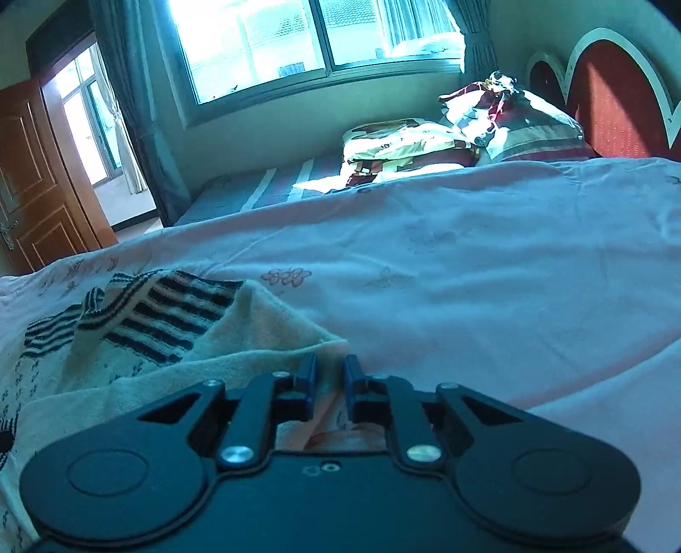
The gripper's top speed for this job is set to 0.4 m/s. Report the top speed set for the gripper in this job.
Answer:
The gripper's top speed is set to 0.4 m/s.
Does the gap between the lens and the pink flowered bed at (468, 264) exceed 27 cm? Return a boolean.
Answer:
false
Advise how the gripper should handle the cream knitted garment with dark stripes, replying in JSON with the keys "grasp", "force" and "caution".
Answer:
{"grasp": "pinch a raised fold of the fabric", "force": "gentle but firm enough not to slip", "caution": "lift slowly and avoid snagging the knit or picking up the sheet beneath"}
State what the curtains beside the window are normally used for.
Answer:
Blocking light and giving privacy.
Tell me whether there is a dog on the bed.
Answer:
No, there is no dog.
